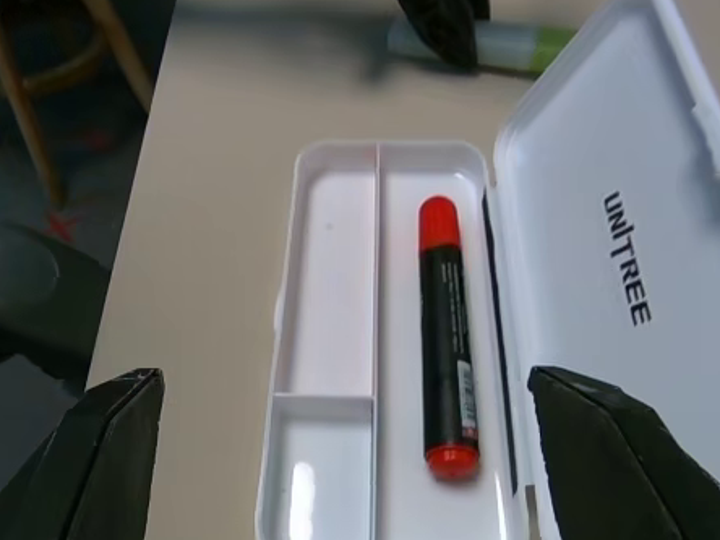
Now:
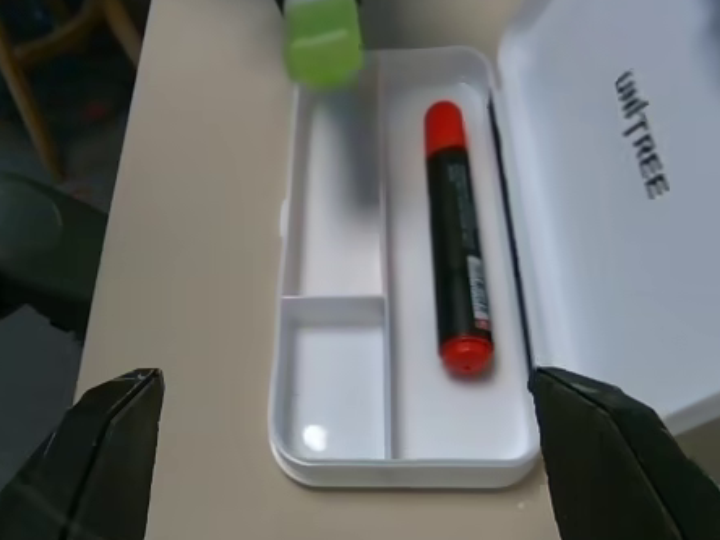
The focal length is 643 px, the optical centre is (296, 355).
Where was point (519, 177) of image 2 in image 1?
[510, 281]
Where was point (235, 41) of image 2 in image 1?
[239, 120]
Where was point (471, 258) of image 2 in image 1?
[460, 363]
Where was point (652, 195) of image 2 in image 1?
[636, 321]
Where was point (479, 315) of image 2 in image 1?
[466, 423]
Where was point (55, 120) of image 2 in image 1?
[59, 149]
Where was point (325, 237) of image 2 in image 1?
[318, 329]
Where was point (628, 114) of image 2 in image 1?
[615, 235]
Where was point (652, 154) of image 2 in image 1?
[637, 280]
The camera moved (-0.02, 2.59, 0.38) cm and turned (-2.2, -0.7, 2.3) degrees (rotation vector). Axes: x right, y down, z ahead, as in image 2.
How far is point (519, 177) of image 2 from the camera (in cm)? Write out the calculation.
Match in image 1: (510, 281)
Lens distortion: small
Corrected for the turn = (510, 281) rotated by (2.2, 0.7, -2.3) degrees = (516, 247)
Shift in y = 247 - 177 = 70 px
Pixels from centre = 247 - 355 = -108 px
Depth = (focal length · move down - pixels from centre · move ahead) / shift = (643 · 2.59 - (-108) · 0.38) / 70 = (1665.37 - (-41.04)) / 70 = 1706.41 / 70 = 24.4 cm
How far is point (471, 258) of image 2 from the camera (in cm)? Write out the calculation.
Match in image 1: (460, 363)
Lens distortion: small
Corrected for the turn = (460, 363) rotated by (2.2, 0.7, -2.3) degrees = (468, 332)
Shift in y = 332 - 258 = 74 px
Pixels from centre = 332 - 355 = -23 px
Depth = (focal length · move down - pixels from centre · move ahead) / shift = (643 · 2.59 - (-23) · 0.38) / 74 = (1665.37 - (-8.74)) / 74 = 1674.11 / 74 = 22.6 cm
